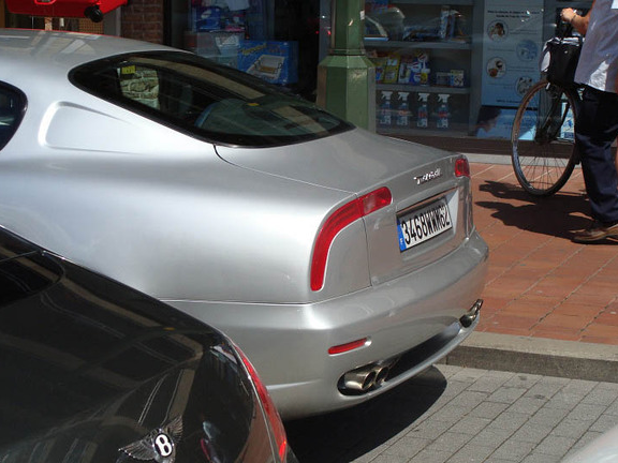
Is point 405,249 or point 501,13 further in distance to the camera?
point 501,13

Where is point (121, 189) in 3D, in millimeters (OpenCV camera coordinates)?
(-691, -156, 3995)

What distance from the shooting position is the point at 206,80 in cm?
488

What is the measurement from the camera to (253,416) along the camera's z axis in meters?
2.62

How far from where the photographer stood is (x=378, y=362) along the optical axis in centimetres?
400

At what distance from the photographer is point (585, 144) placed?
7.26 metres

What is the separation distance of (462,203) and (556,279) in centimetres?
202

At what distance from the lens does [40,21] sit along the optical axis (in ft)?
44.2

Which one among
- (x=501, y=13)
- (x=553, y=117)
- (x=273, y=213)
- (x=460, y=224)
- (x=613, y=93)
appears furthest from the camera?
(x=501, y=13)

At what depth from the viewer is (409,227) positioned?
168 inches

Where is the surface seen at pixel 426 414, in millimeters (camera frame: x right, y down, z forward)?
(526, 820, 4854)

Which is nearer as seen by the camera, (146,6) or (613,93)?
(613,93)

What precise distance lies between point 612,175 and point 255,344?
13.6 ft

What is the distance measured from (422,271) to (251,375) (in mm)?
1597

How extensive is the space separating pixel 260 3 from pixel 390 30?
154 centimetres

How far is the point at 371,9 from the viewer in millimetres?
12066

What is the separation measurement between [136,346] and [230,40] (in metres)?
10.2

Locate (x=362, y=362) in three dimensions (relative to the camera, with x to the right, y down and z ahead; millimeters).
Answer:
(191, 472, 3892)

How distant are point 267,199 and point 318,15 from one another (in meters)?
8.64

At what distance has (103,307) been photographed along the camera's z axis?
2.83 metres

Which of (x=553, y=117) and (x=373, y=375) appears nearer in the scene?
(x=373, y=375)

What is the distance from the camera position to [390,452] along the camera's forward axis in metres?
4.43

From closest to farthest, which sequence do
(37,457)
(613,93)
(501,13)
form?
(37,457) → (613,93) → (501,13)
